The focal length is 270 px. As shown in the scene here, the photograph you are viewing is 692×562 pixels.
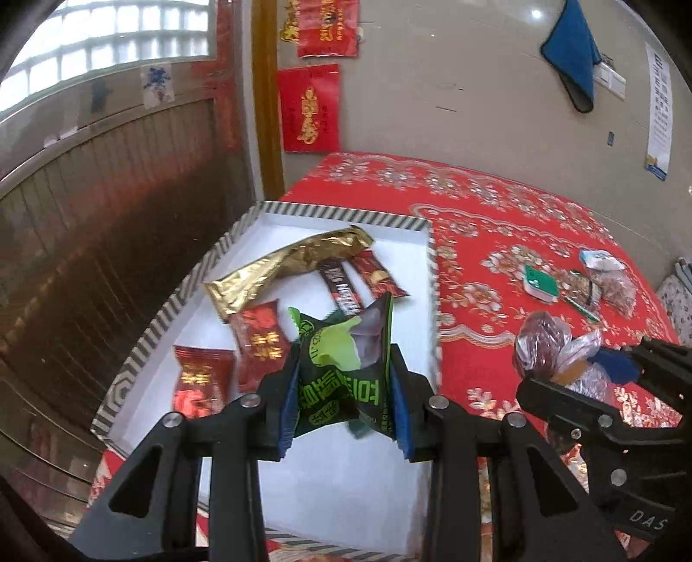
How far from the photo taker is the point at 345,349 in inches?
3.64

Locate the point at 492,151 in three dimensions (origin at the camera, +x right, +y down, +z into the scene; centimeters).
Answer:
(40.5, -36.3, 57.1)

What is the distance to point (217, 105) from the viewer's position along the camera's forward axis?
44.3 cm

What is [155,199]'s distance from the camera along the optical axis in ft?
1.21

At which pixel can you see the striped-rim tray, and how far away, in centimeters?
(346,213), 31.5 centimeters

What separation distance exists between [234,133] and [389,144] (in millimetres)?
402

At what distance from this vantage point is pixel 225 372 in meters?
0.18

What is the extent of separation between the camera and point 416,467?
14.0cm

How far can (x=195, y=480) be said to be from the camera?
2.12 inches

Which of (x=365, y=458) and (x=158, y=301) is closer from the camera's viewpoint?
(x=365, y=458)

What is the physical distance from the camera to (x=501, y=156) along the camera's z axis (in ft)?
1.88

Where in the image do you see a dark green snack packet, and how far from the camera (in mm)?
(346, 368), 89 mm

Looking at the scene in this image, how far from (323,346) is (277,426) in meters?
0.03

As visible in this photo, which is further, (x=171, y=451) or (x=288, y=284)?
(x=288, y=284)

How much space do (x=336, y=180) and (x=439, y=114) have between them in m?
0.35

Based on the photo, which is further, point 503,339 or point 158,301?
point 158,301

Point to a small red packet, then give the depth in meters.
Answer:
(379, 274), 0.261 meters

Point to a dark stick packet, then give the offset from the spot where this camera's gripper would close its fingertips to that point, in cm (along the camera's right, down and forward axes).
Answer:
(342, 285), offset (0.0, -3.5, 12.1)

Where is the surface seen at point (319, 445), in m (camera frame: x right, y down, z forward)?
(-0.015, 0.106, 0.153)

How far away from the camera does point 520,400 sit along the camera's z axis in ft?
0.31

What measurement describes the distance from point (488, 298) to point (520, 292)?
5.6cm

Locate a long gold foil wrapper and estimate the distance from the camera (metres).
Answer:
[286,263], 0.251 metres
